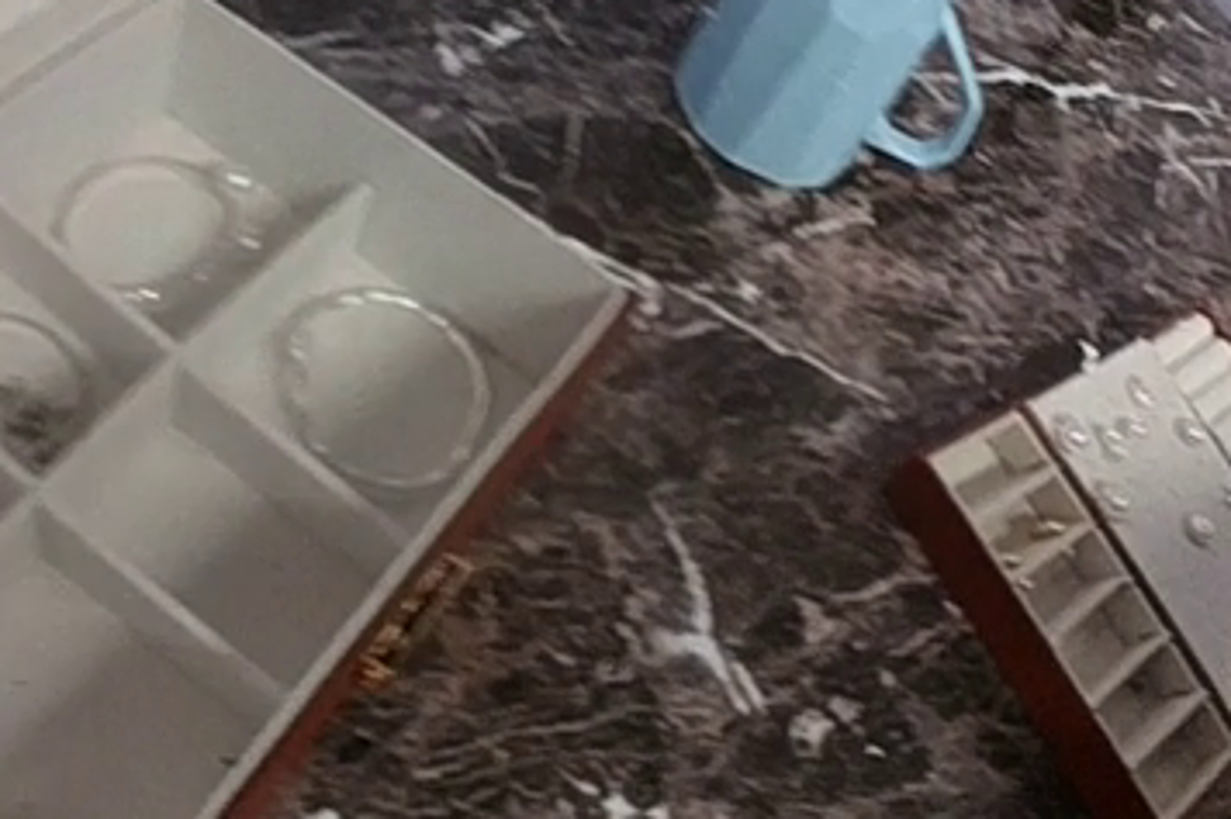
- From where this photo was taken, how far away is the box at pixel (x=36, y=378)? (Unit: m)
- That's 0.308 m.
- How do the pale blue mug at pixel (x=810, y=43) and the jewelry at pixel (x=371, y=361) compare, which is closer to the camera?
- The jewelry is nearer the lens.
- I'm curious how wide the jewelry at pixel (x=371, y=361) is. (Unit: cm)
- I'd estimate 6.2 cm.
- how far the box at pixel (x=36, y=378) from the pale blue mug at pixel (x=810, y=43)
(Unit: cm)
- My estimate is 28.1 cm.
